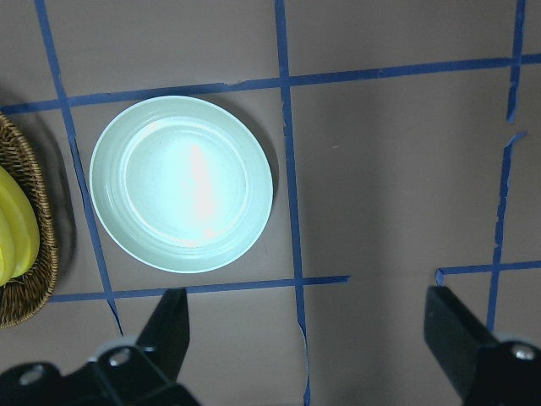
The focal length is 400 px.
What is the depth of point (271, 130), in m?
0.429
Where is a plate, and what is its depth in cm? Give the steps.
Pixel: (181, 181)
Opposite edges: (90, 184), (271, 184)
Span in the image = 271 - 90 = 181 px
True span: about 19.7 cm
Depth = focal length * true span / span in the image = 400 * 19.7 / 181 = 43.5 cm
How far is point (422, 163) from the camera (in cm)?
43.9
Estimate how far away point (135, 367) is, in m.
0.095
